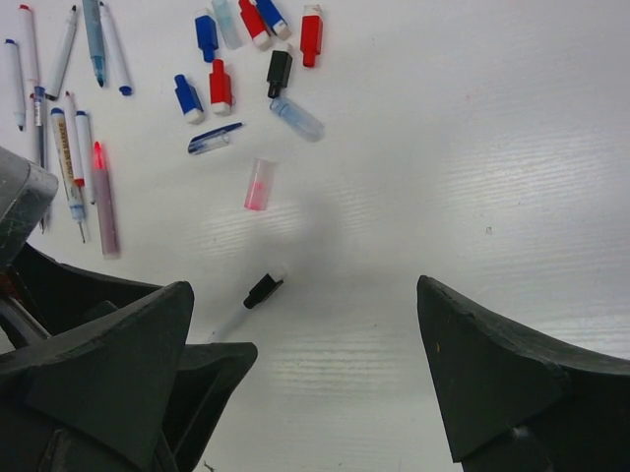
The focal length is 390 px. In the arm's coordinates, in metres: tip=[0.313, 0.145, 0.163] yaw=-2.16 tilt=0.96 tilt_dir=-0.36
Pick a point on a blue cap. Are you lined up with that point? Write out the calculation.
Blue cap: pixel (187, 93)
Going straight down, the gripper lands at: (369, 273)
Error right in the image ≈ -0.139 m
Error up in the image ≈ 0.143 m
Image right, in the arm's axes = (cos(yaw), sin(yaw)) = (cos(-2.16), sin(-2.16)) = (-0.556, -0.831)
Image up, in the arm's axes = (-sin(yaw), cos(yaw)) = (0.831, -0.556)
Move = error right × image right + error up × image up = -0.139 × (-0.556, -0.831) + 0.143 × (0.831, -0.556) = (0.196, 0.036) m
Target = tip + move = (0.313, 0.145) + (0.196, 0.036) = (0.509, 0.181) m
Length of the move = √(0.196² + 0.036²) = 0.199 m
Lined up (within 0.02 m)? 0.199 ≥ 0.02, so no
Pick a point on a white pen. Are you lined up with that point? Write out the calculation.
White pen: pixel (53, 84)
Going straight down, the gripper lands at: (369, 273)
Error right in the image ≈ -0.284 m
Error up in the image ≈ 0.173 m
Image right, in the arm's axes = (cos(yaw), sin(yaw)) = (cos(-2.16), sin(-2.16)) = (-0.556, -0.831)
Image up, in the arm's axes = (-sin(yaw), cos(yaw)) = (0.831, -0.556)
Move = error right × image right + error up × image up = -0.284 × (-0.556, -0.831) + 0.173 × (0.831, -0.556) = (0.302, 0.140) m
Target = tip + move = (0.313, 0.145) + (0.302, 0.140) = (0.615, 0.285) m
Length of the move = √(0.302² + 0.140²) = 0.333 m
Lined up (within 0.02 m)? 0.333 ≥ 0.02, so no
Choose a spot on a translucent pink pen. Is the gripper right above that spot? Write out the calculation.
Translucent pink pen: pixel (101, 174)
Going straight down, the gripper lands at: (369, 273)
Error right in the image ≈ -0.232 m
Error up in the image ≈ 0.087 m
Image right, in the arm's axes = (cos(yaw), sin(yaw)) = (cos(-2.16), sin(-2.16)) = (-0.556, -0.831)
Image up, in the arm's axes = (-sin(yaw), cos(yaw)) = (0.831, -0.556)
Move = error right × image right + error up × image up = -0.232 × (-0.556, -0.831) + 0.087 × (0.831, -0.556) = (0.201, 0.144) m
Target = tip + move = (0.313, 0.145) + (0.201, 0.144) = (0.514, 0.289) m
Length of the move = √(0.201² + 0.144²) = 0.247 m
Lined up (within 0.02 m)? 0.247 ≥ 0.02, so no
